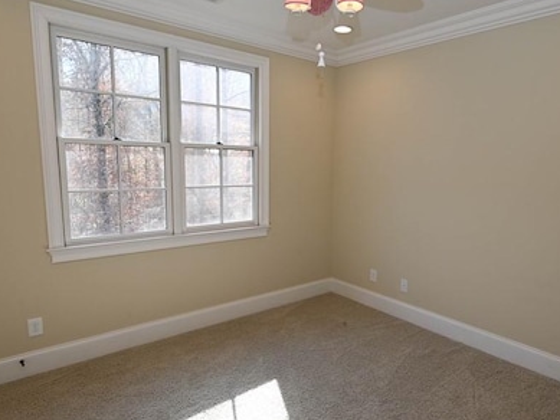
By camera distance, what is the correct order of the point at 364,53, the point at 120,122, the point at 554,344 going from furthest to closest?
the point at 364,53 > the point at 120,122 > the point at 554,344

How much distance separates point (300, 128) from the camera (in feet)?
12.6

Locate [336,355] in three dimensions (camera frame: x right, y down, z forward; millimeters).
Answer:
(430, 1080, 2924)

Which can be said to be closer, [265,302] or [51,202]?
[51,202]

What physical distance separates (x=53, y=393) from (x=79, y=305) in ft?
1.85

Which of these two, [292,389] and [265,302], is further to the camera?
[265,302]

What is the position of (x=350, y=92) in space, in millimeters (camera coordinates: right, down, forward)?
(709, -1143, 3871)

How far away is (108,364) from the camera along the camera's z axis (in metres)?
2.91

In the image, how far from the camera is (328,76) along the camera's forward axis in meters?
3.99

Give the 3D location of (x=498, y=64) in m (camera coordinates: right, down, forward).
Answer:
(1.56, -1.03, 2.68)

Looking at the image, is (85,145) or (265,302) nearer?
(85,145)

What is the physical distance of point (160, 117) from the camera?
3.14m

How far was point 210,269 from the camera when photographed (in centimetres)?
348

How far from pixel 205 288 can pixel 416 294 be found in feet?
5.96

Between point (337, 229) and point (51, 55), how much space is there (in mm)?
2760

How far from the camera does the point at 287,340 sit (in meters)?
3.20

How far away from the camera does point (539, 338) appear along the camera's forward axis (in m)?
2.57

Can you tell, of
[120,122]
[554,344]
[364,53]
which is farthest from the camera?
[364,53]

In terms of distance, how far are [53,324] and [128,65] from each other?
1836 mm

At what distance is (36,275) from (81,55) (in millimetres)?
1459

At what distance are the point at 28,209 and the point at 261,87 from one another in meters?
1.96

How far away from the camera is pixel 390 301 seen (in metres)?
3.62

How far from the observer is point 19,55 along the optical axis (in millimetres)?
2586
